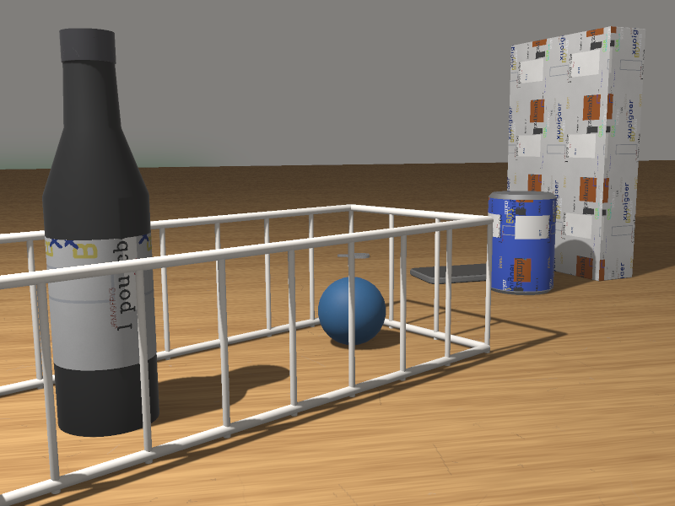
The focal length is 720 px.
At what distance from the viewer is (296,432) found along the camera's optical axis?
0.422 meters

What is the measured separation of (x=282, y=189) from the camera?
2612mm

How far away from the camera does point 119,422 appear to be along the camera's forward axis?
0.420m

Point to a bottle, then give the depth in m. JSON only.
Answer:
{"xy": [97, 231], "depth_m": 0.400}

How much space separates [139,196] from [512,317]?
40.6 centimetres

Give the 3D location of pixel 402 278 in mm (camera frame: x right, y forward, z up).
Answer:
(45, 501, -18)

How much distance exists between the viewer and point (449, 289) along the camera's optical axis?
0.535 m

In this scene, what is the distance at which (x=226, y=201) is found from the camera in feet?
6.797

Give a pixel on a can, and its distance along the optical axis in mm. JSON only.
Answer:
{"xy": [522, 241], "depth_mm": 778}

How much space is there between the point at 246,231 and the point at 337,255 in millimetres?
363

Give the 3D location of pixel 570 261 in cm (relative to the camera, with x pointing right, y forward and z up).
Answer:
(29.3, 90.6, -1.0)

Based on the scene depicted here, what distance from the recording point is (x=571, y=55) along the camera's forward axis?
879mm

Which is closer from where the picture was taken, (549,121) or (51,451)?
(51,451)

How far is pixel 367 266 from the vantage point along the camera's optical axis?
98.5 centimetres

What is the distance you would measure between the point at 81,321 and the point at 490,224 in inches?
12.25

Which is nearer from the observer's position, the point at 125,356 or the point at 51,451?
the point at 51,451

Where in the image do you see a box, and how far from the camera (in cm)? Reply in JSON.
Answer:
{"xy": [581, 142], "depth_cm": 87.4}

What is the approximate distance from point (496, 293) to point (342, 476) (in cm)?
47.7

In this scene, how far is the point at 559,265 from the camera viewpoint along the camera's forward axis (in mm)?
924

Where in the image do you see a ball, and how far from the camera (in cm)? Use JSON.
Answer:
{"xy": [364, 310], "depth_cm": 57.5}
